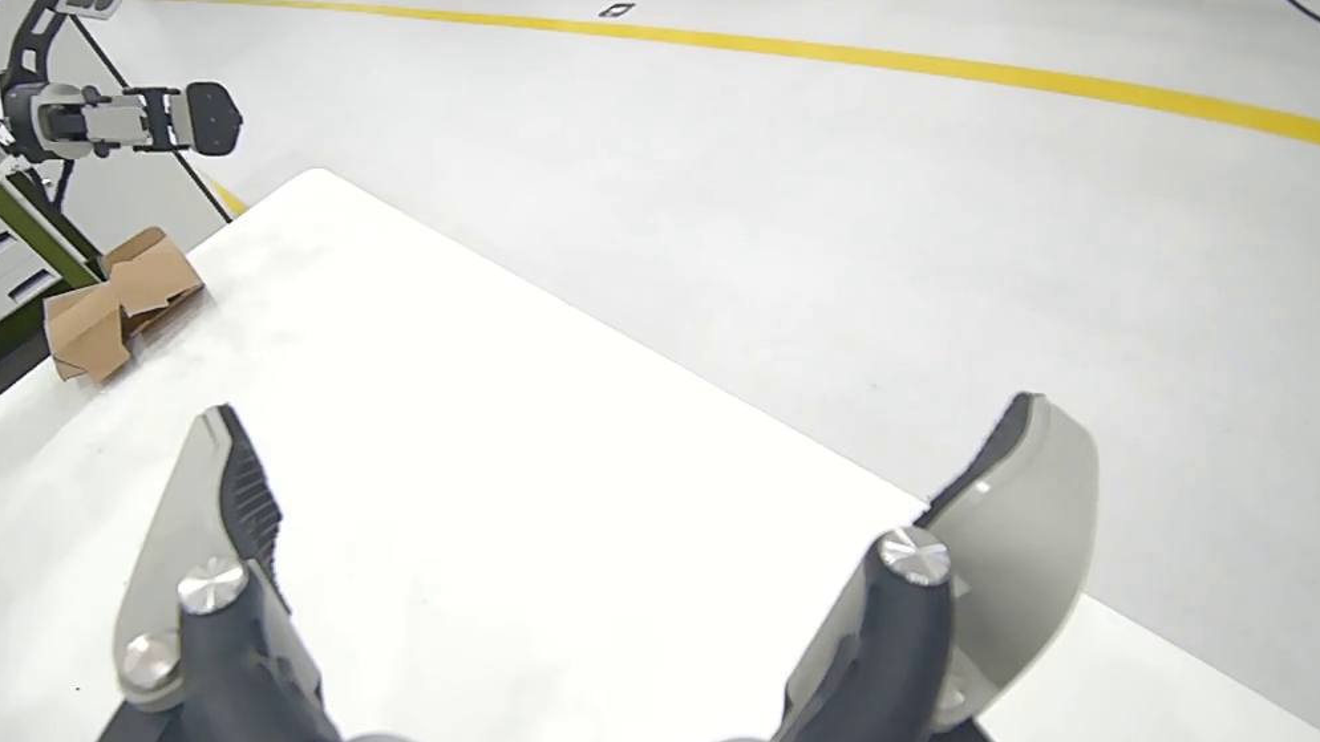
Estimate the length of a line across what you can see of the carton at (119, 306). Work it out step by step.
True span ~ 14.6 cm
Edge pixels: (53, 356), (185, 257)
Span in pixels = sqrt((185 - 53)**2 + (356 - 257)**2) = 165 px
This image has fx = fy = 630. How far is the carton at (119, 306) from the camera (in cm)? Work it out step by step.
Distance = focal length * true span / span in pixels = 630 * 14.6 / 165 = 55.7 cm
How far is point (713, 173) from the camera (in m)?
1.580
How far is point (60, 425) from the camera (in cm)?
54.8
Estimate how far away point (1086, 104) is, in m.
1.397
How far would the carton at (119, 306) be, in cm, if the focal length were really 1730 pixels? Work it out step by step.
Distance = focal length * true span / span in pixels = 1730 * 14.6 / 165 = 153.1 cm
